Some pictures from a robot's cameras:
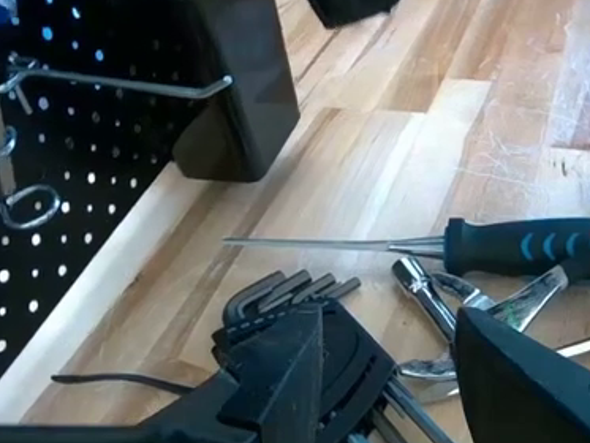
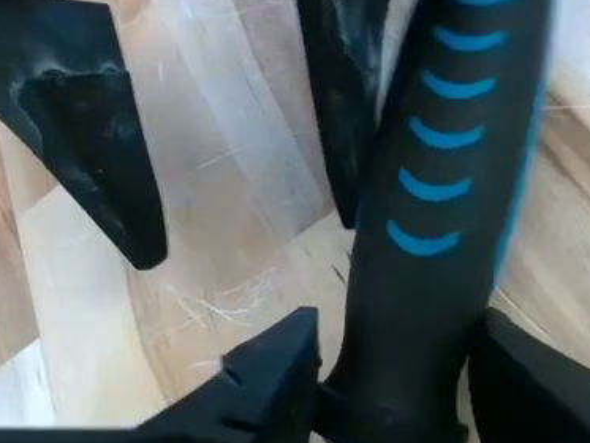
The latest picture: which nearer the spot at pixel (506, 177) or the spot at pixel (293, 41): the spot at pixel (506, 177)
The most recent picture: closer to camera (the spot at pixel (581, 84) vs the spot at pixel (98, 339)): the spot at pixel (581, 84)
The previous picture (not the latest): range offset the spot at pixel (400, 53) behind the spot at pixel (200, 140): 141mm
